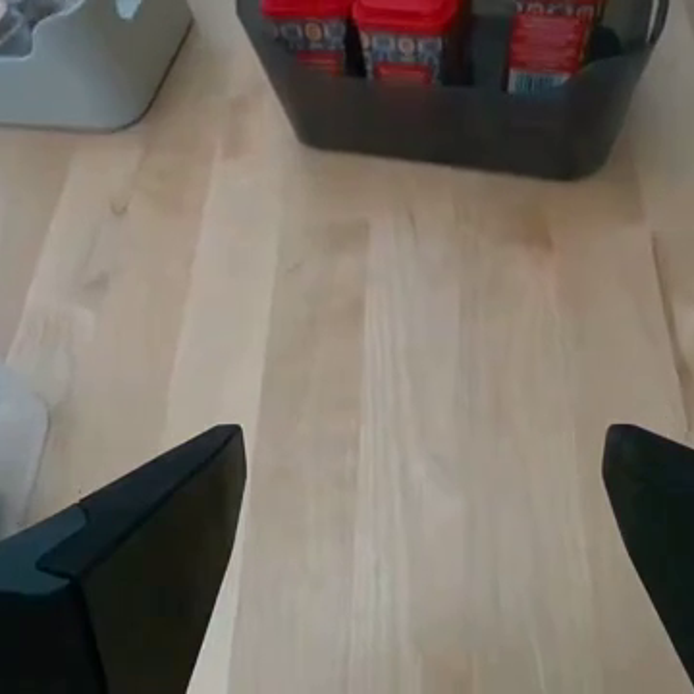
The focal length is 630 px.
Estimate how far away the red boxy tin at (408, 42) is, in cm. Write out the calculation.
Physical size ~ 4.5 cm
Edges: (361, 42), (459, 42)
Size in the image = 459 - 361 = 98 px
Depth = focal length * physical size / size in the image = 630 * 4.5 / 98 = 28.9 cm
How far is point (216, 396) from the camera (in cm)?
29.8
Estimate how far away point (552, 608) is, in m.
0.237
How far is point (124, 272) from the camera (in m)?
0.340
